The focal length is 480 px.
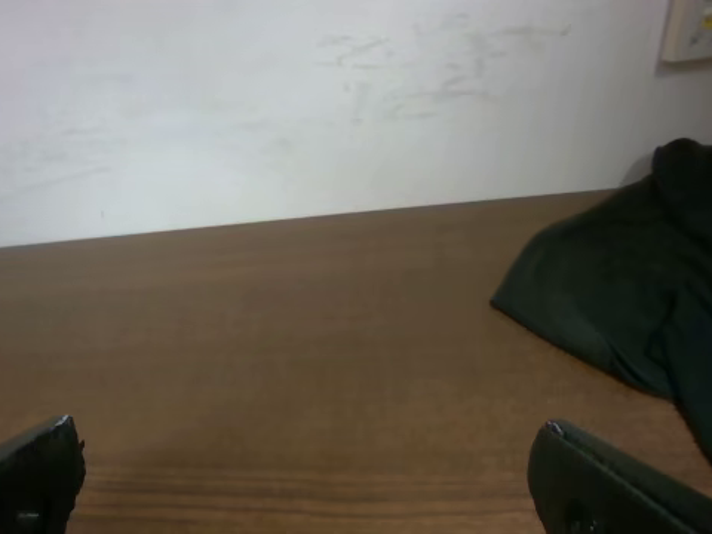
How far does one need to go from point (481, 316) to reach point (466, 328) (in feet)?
0.07

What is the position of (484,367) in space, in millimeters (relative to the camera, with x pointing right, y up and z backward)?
(92, -72, -360)

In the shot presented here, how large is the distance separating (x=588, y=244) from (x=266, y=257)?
13.02 inches

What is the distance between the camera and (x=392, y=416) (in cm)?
32.5

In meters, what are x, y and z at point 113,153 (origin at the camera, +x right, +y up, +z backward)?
(-0.307, 0.144, -0.579)

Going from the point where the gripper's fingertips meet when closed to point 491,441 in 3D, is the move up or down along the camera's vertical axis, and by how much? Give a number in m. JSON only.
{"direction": "down", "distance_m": 0.072}

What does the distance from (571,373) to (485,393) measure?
6.3 cm

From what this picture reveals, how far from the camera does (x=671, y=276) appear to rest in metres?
0.43

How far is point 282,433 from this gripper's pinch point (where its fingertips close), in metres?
0.24

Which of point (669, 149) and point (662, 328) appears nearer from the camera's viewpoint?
point (662, 328)

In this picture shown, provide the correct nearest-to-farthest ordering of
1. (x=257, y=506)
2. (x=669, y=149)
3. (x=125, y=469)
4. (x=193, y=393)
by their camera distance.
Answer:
(x=257, y=506)
(x=125, y=469)
(x=193, y=393)
(x=669, y=149)

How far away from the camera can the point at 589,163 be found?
0.61 meters

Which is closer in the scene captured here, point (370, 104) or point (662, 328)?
point (662, 328)

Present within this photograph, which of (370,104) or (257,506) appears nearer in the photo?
(257,506)

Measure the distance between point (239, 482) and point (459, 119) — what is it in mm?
459

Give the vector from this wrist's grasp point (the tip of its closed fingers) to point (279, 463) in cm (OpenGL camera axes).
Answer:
(-3.8, -8.8, -20.2)

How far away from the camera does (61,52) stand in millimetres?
518

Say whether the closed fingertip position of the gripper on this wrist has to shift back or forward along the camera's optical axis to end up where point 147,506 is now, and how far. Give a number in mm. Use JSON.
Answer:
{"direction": "forward", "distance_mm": 179}

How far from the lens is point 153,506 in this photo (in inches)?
10.74

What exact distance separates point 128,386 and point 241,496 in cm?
15.0

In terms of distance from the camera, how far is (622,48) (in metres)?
0.54

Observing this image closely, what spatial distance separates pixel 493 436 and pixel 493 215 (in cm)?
33.1

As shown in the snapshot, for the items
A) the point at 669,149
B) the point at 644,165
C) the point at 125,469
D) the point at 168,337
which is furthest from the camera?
the point at 644,165

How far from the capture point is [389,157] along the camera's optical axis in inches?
23.39

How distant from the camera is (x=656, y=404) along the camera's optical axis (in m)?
0.32

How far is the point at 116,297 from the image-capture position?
0.49 meters

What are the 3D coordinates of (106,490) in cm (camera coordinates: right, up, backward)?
(-15.6, -14.0, -28.4)
